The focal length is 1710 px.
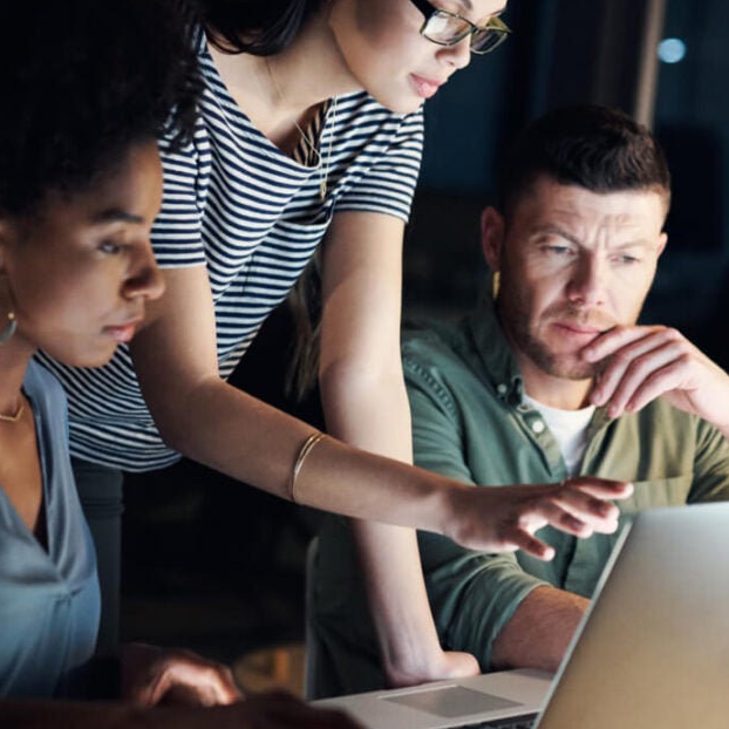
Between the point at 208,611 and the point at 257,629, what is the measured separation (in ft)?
0.49

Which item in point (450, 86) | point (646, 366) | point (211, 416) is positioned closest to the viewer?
point (211, 416)

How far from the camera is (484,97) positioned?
14.6 feet

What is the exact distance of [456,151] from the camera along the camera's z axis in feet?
14.9

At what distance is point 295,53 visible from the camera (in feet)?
5.82

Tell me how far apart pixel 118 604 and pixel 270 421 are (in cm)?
56

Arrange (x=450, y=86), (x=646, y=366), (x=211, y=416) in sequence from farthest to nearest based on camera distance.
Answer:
(x=450, y=86) → (x=646, y=366) → (x=211, y=416)

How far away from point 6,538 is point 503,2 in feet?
2.59

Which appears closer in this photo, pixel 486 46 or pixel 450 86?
pixel 486 46

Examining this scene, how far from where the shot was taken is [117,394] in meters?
1.85

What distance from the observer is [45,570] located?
1261mm

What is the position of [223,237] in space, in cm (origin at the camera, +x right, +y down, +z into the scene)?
(-15, -13, 180)

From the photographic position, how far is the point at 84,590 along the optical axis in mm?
1321

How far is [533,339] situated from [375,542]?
0.45 metres

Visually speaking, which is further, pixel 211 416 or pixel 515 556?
pixel 515 556

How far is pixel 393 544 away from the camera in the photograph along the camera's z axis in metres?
1.75

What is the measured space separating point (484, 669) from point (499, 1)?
0.68 metres

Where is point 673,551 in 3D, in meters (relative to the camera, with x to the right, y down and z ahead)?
(0.23, 0.14, 1.27)

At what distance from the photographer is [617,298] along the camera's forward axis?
82.8 inches

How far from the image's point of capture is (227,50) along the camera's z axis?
68.7 inches

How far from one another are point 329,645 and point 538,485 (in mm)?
724

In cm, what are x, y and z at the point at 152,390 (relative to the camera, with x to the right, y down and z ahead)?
(-20, 2, 161)
